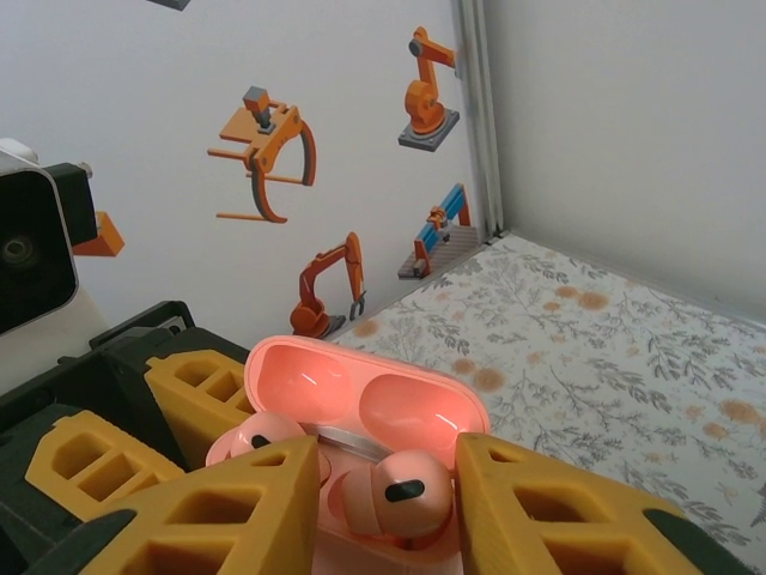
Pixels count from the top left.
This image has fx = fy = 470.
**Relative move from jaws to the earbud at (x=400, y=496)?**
right by 0.2 centimeters, down by 0.0 centimeters, back by 0.9 centimeters

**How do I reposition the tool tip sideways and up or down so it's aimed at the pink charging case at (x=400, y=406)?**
right by 0.3 centimeters, up by 0.0 centimeters

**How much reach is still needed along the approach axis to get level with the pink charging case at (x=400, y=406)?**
~1.5 centimeters

